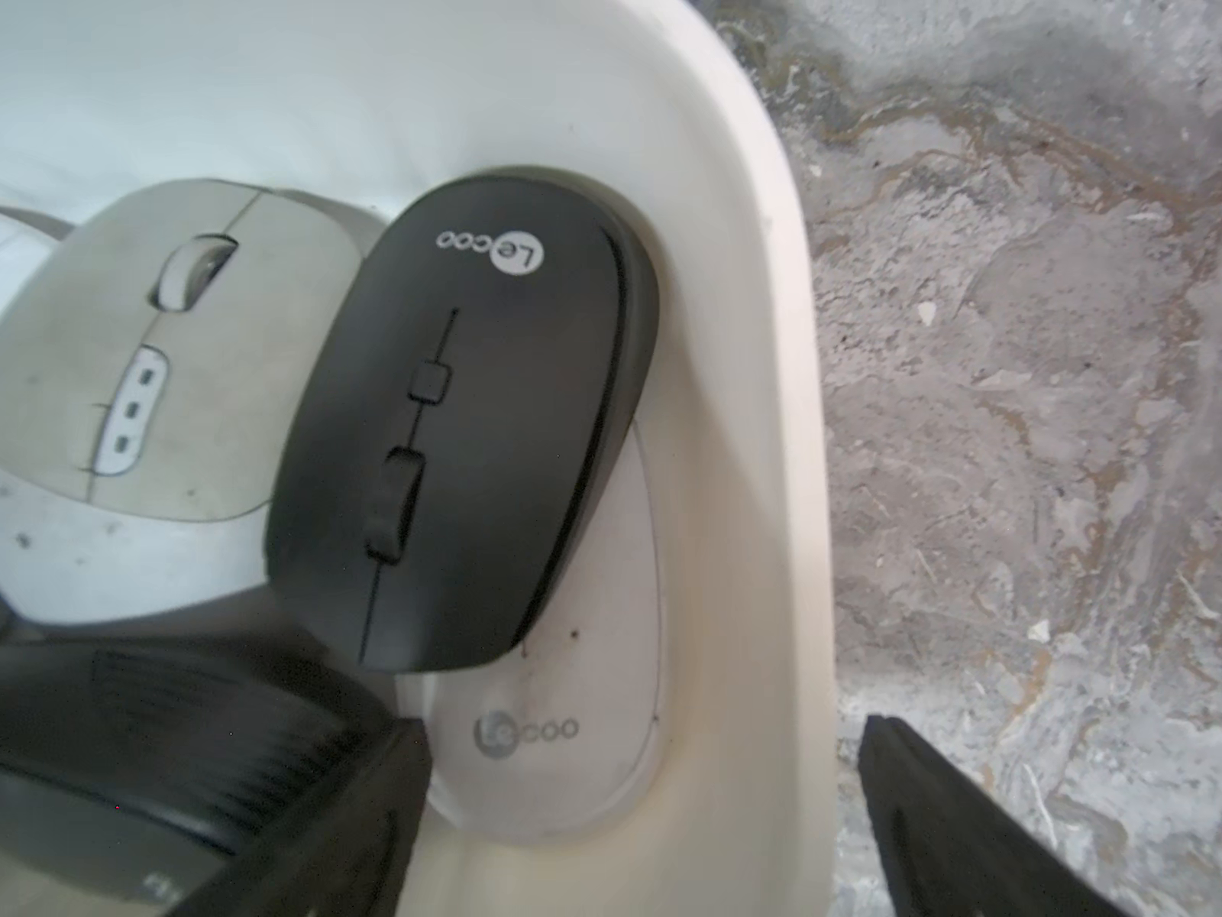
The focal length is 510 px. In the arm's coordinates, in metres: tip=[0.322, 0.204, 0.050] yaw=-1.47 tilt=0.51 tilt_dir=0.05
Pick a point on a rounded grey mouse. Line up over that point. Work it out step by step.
Rounded grey mouse: pixel (143, 380)
Spot straight below the gripper: (648, 661)
Error right in the picture ≈ -0.098 m
Error up in the picture ≈ 0.063 m
Picture right, in the arm's axes = (cos(yaw), sin(yaw)) = (cos(-1.47), sin(-1.47)) = (0.101, -0.995)
Picture up, in the arm's axes = (-sin(yaw), cos(yaw)) = (0.995, 0.101)
Move = error right × picture right + error up × picture up = -0.098 × (0.101, -0.995) + 0.063 × (0.995, 0.101) = (0.053, 0.104) m
Target = tip + move = (0.322, 0.204) + (0.053, 0.104) = (0.375, 0.308) m
Distance to move = √(0.053² + 0.104²) = 0.117 m
Lined up before moving (within 0.02 m)? 0.117 ≥ 0.02, so no
